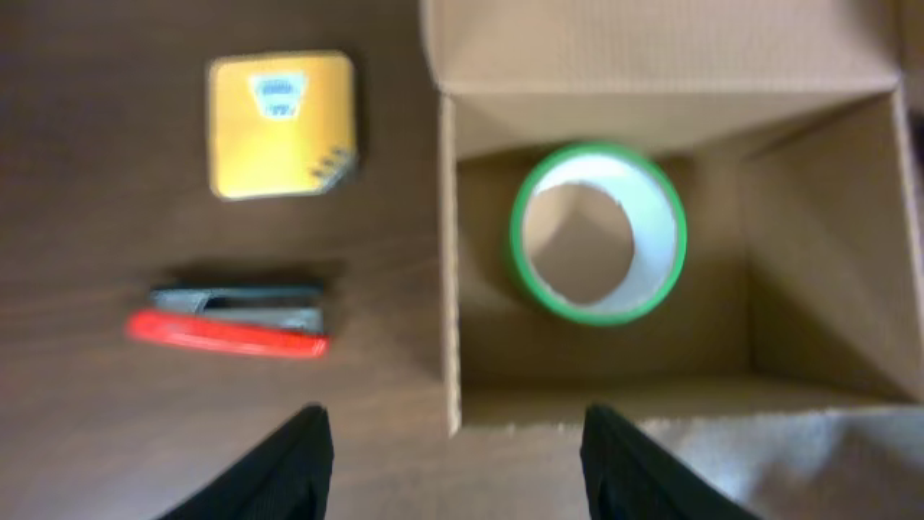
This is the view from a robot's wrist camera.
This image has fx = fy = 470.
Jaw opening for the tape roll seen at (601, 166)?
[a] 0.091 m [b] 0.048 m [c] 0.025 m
[a] 0.091 m
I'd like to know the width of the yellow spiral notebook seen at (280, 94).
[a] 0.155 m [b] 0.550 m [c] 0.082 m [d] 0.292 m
[c] 0.082 m
